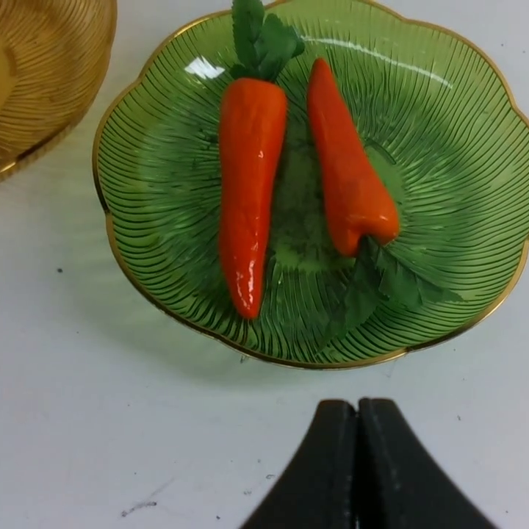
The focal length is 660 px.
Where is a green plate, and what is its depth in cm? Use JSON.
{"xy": [474, 170], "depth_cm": 41.0}
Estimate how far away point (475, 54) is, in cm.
41.1
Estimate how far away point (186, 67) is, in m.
0.409
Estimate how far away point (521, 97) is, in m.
0.452
